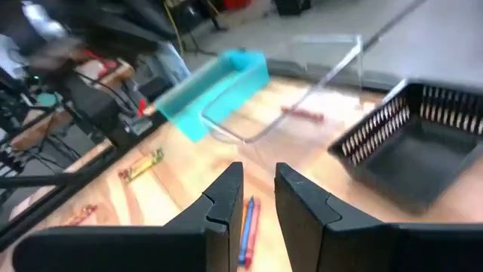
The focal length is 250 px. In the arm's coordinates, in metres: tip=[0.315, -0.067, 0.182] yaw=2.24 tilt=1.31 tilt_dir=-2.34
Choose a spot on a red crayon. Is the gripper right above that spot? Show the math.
Red crayon: at (253, 232)
Spot straight below the gripper: below the picture
Offset right in the picture ≈ -0.085 m
Offset up in the picture ≈ 0.095 m
Picture right, in the arm's axes = (cos(yaw), sin(yaw)) = (cos(2.24), sin(2.24)) = (-0.620, 0.784)
Picture up, in the arm's axes = (-sin(yaw), cos(yaw)) = (-0.784, -0.620)
Move = offset right · picture right + offset up · picture up = -0.085 · (-0.620, 0.784) + 0.095 · (-0.784, -0.620) = (-0.022, -0.126) m
Target = tip + move = (0.315, -0.067) + (-0.022, -0.126) = (0.293, -0.193) m
Length of the move = √((-0.022)² + (-0.126)²) = 0.128 m
Lined up (within 0.02 m)? 0.128 ≥ 0.02, so no
